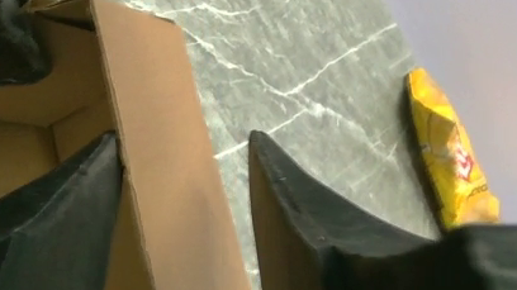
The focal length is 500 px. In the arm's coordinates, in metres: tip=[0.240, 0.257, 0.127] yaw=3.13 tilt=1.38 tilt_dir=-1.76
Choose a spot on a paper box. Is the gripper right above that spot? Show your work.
Paper box: pixel (155, 109)
Spot straight below the gripper: (167, 148)
Gap right in the picture ≈ -0.005 m
Gap up in the picture ≈ 0.012 m
Picture right, in the arm's axes = (cos(yaw), sin(yaw)) = (cos(3.13), sin(3.13)) = (-1.000, 0.012)
Picture up, in the arm's axes = (-sin(yaw), cos(yaw)) = (-0.012, -1.000)
Move = gap right × picture right + gap up × picture up = -0.005 × (-1.000, 0.012) + 0.012 × (-0.012, -1.000) = (0.005, -0.012) m
New position = tip + move = (0.240, 0.257) + (0.005, -0.012) = (0.245, 0.245) m
Length of the move = √(0.005² + (-0.012)²) = 0.013 m
Lined up (within 0.02 m)? 0.013 < 0.02, so yes
